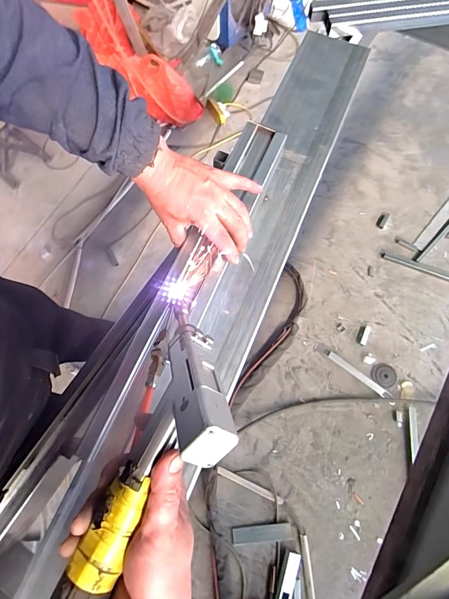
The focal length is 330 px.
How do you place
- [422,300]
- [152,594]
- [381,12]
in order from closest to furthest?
[152,594] → [381,12] → [422,300]

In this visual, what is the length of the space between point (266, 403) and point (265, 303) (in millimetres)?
855

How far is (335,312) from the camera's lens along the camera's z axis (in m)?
1.396

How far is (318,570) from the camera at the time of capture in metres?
1.111

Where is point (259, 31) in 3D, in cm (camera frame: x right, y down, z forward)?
(18.1, -137.8, 172.4)

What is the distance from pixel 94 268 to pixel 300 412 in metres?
1.053

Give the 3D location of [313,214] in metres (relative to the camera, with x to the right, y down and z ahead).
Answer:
(0.402, -0.385, 1.513)

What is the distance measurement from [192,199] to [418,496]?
0.627 meters

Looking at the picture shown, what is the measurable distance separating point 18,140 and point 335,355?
1.790 m

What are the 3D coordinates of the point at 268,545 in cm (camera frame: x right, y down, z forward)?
(14.8, 82.9, 112.8)

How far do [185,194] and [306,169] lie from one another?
30.4 cm

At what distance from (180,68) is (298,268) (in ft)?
4.101

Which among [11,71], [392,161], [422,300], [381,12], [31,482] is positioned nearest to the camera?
[11,71]

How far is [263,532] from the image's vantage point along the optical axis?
114.1cm

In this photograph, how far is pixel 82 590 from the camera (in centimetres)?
25.6

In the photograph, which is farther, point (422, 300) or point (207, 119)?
point (207, 119)

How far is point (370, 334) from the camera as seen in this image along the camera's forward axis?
4.459ft

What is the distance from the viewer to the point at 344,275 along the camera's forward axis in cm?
144.0

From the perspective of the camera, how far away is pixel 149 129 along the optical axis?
0.391 m

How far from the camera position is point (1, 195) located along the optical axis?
162.1 cm

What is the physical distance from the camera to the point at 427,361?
1310mm

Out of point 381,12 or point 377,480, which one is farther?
point 377,480
